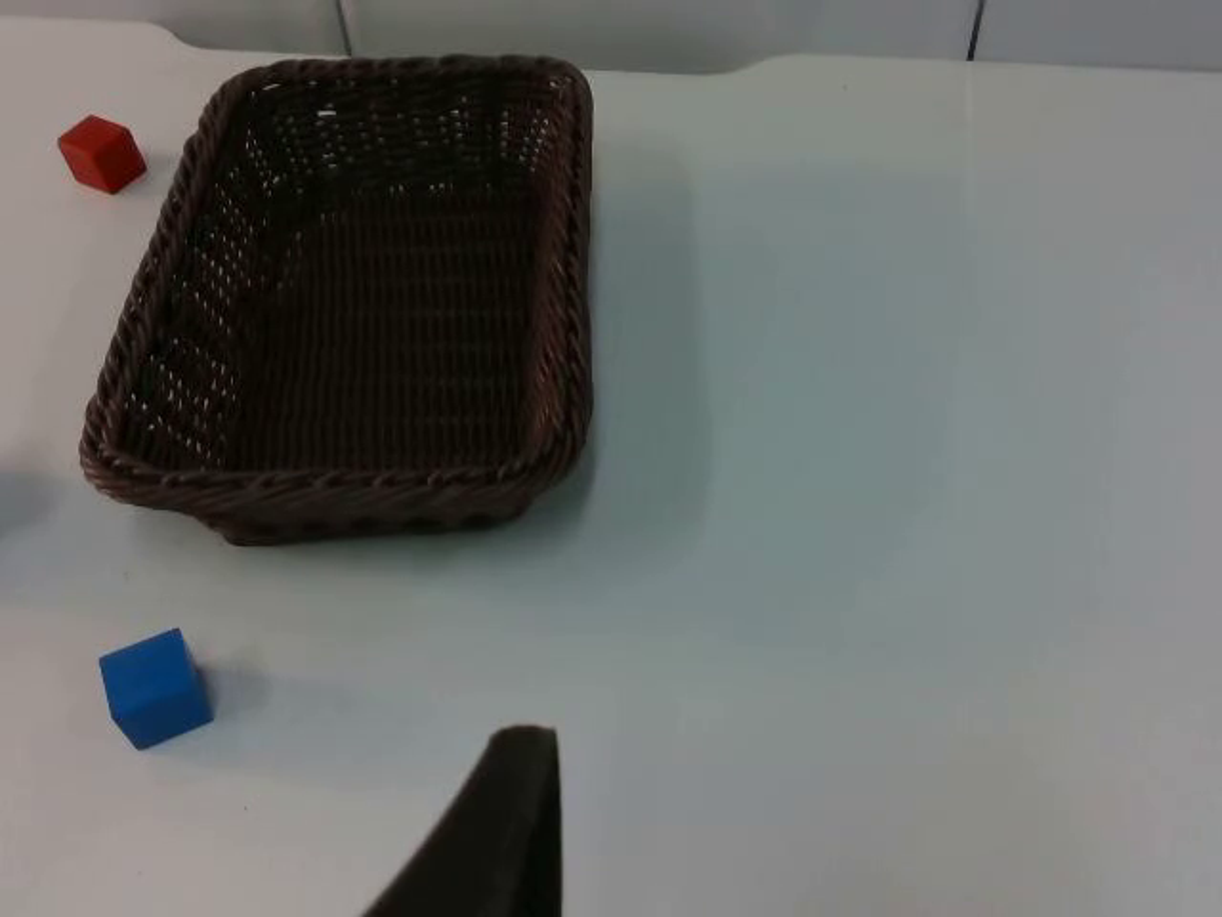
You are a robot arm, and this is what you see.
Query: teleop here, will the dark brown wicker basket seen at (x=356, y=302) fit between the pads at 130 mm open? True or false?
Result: false
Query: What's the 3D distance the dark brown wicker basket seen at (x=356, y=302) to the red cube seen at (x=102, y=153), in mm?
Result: around 184 mm
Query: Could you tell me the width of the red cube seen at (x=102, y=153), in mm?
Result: around 38 mm
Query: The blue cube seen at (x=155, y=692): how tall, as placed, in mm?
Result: around 27 mm
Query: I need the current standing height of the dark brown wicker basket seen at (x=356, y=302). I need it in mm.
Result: around 73 mm
